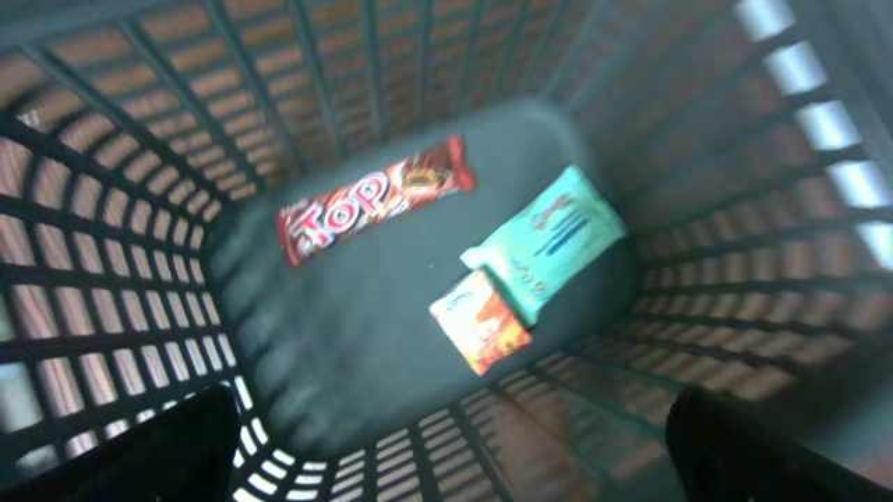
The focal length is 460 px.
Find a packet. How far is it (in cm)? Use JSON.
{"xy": [556, 236], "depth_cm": 40.2}
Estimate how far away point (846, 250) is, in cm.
24.8
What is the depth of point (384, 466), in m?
0.308
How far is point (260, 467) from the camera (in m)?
0.314
